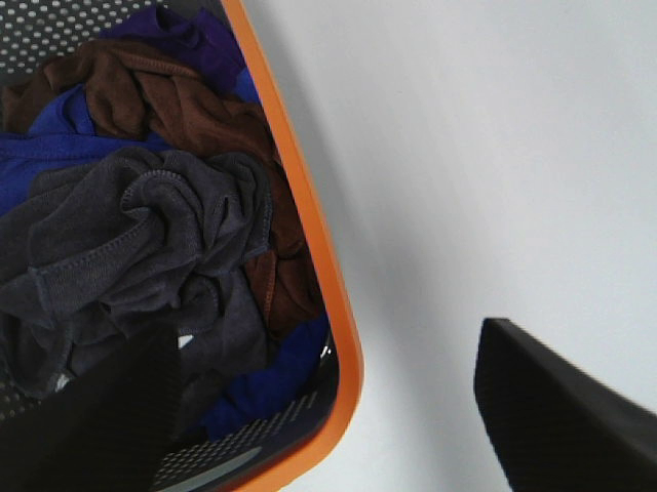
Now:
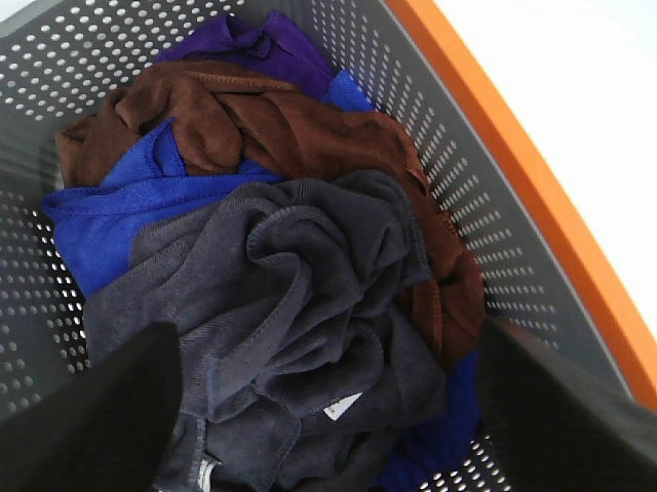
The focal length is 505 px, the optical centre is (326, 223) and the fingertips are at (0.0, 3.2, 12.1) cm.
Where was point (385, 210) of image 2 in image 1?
[226, 183]
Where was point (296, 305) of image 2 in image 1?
[132, 249]
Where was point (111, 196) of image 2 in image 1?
[27, 142]
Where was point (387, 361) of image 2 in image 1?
[222, 315]
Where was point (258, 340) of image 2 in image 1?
[86, 267]
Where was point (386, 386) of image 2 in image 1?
[214, 335]
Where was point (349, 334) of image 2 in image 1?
[194, 287]
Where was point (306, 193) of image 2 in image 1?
[176, 162]
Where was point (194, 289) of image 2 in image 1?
[71, 228]
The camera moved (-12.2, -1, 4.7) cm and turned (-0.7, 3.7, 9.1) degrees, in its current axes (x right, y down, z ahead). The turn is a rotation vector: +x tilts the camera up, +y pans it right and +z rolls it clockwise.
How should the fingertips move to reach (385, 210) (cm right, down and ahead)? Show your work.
Same point in image 1: (226, 183)
Lens distortion: small
Corrected for the turn = (226, 183) rotated by (0.7, -3.7, -9.1) degrees = (186, 195)
Parallax in x = 186 - 385 = -199 px
Pixels from centre = 186 - 326 = -140 px
Depth = (focal length * move right - pixels from centre * move ahead) / parallax = (505 * (-12.2) - (-140) * 4.7) / (-199) = (-6161 - (-658)) / (-199) = -5503 / (-199) = 27.7 cm
Right of the camera = (x - centre x) * depth / focal length = (385 - 326) * 27.7 / 505 = 3.2 cm
Down from the camera = (y - centre y) * depth / focal length = (210 - 223) * 27.7 / 505 = -0.7 cm
From the fingertips = (right, down, depth) - fingertips = (3.2, -0.7, 27.7) - (0.0, 3.2, 12.1) = (3.2, -3.9, 15.6) cm
Would closing now pinch that exact spot? no
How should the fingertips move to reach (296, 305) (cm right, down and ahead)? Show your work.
Same point in image 1: (132, 249)
Lens distortion: small
Corrected for the turn = (132, 249) rotated by (0.7, -3.7, -9.1) degrees = (100, 277)
Parallax in x = 100 - 296 = -196 px
Pixels from centre = 100 - 326 = -226 px
Depth = (focal length * move right - pixels from centre * move ahead) / parallax = (505 * (-12.2) - (-226) * 4.7) / (-196) = (-6161 - (-1062.2)) / (-196) = -5098.8 / (-196) = 26.0 cm
Right of the camera = (x - centre x) * depth / focal length = (296 - 326) * 26.0 / 505 = -1.5 cm
Down from the camera = (y - centre y) * depth / focal length = (305 - 223) * 26.0 / 505 = 4.2 cm
From the fingertips = (right, down, depth) - fingertips = (-1.5, 4.2, 26.0) - (0.0, 3.2, 12.1) = (-1.5, 1.0, 13.9) cm
Would closing now pinch that exact spot? no
